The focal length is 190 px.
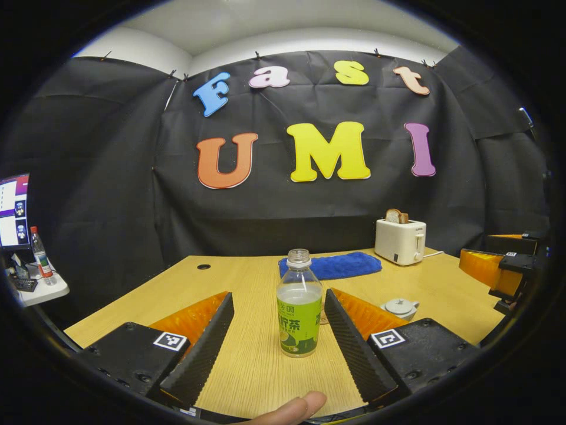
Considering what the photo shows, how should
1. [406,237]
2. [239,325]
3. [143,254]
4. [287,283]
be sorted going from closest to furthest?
1. [287,283]
2. [239,325]
3. [406,237]
4. [143,254]

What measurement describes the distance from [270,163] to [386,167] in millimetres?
465

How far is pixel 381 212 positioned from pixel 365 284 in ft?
1.23

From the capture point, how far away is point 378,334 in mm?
66

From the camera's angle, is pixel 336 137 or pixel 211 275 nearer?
pixel 211 275

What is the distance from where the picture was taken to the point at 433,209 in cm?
63.1

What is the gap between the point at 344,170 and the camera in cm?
66.0

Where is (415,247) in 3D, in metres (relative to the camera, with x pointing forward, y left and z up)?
(0.472, -0.423, -0.124)

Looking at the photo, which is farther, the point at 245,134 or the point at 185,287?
the point at 245,134

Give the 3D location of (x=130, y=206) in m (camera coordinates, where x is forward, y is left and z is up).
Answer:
(0.569, 0.615, 0.028)

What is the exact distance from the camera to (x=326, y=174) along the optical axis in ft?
2.17

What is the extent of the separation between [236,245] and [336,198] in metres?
0.44

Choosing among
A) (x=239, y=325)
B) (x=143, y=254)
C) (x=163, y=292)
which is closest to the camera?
(x=239, y=325)

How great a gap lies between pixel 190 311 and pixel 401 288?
45.3 cm

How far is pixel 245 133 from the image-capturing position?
27.00 inches

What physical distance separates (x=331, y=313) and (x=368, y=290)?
1.086ft

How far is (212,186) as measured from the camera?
0.69 m

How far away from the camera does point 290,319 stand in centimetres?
17.4

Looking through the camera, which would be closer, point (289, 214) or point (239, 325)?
point (239, 325)

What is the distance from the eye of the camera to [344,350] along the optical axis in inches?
3.13

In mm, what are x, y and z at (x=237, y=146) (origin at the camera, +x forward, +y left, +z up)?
(688, 181, 302)

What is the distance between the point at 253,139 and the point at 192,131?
30.9cm

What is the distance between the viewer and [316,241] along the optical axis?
27.12 inches
